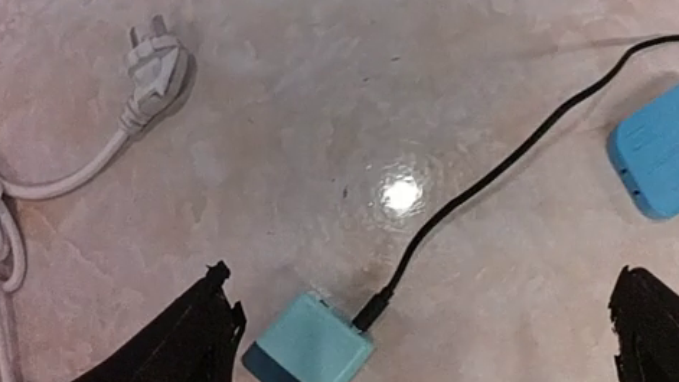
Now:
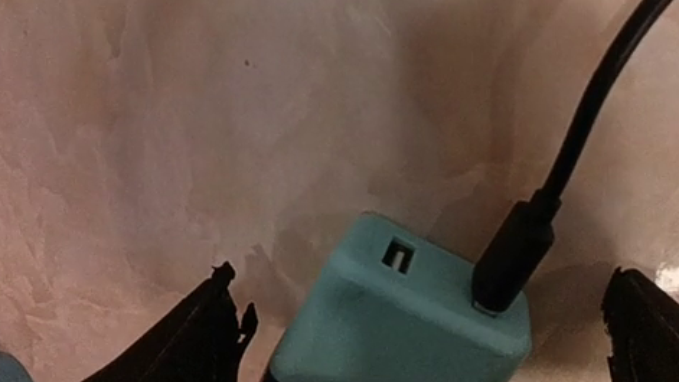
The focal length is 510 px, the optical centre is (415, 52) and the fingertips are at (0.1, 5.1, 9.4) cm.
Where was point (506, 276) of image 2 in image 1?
[367, 320]
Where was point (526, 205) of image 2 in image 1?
[379, 294]
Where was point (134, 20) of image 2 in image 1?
[211, 207]
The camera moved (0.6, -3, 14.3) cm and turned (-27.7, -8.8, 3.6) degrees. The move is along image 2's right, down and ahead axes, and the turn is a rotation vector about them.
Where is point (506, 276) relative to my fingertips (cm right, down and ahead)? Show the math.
Same point in image 1: (367, 320)
Lens distortion: too large to triangulate
Depth by eye ≈ 8.3 cm
Right of the camera ≈ 1.6 cm
Down from the camera ≈ 3.9 cm
From the fingertips = (right, down, depth) - fingertips = (1.6, 3.9, 8.3) - (0.1, 5.1, 9.4) = (1.5, -1.2, -1.1) cm
Between the fingers? maybe
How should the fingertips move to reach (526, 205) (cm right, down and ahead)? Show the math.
Same point in image 1: (379, 294)
Lens distortion: too large to triangulate
Depth by eye ≈ 8.9 cm
Right of the camera ≈ 2.0 cm
Down from the camera ≈ 2.8 cm
From the fingertips = (right, down, depth) - fingertips = (2.0, 2.8, 8.9) - (0.1, 5.1, 9.4) = (1.9, -2.3, -0.5) cm
Between the fingers? no
